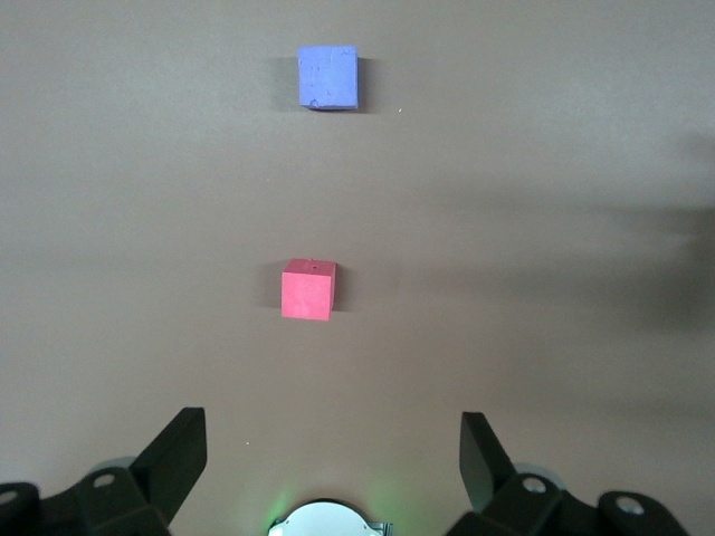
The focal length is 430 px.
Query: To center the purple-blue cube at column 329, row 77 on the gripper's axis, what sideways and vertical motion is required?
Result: 24 mm left, 243 mm up.
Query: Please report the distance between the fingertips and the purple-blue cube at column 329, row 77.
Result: 400 mm.
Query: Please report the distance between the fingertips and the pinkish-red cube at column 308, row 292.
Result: 371 mm.
